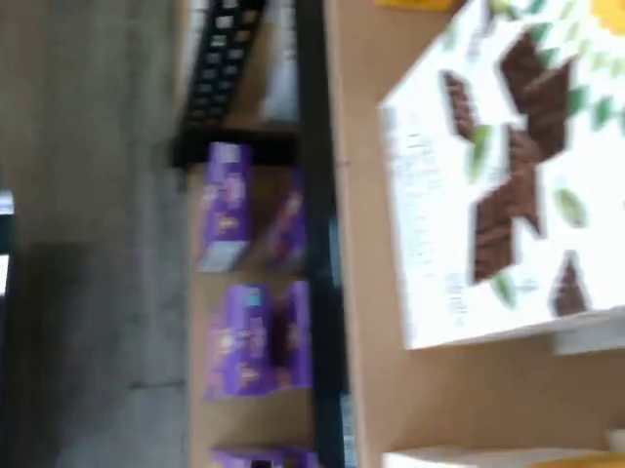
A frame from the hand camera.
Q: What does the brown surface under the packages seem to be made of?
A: It seems to be made of cardboard or a similar brown board.
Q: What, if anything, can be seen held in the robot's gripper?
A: Nothing visible
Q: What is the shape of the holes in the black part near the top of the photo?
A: Small and squarish
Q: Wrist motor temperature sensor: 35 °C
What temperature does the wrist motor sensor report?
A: 35 °C
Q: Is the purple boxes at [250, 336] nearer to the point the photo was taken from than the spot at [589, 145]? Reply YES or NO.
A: NO
